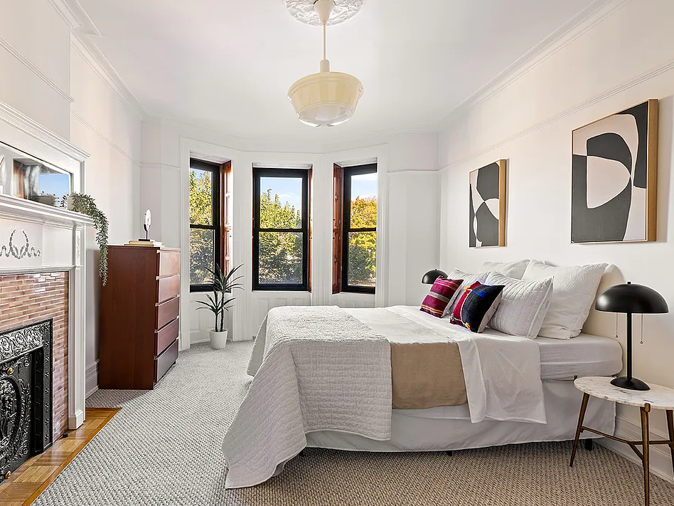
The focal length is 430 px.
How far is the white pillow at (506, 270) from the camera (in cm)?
340.0
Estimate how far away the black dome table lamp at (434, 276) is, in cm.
435.9
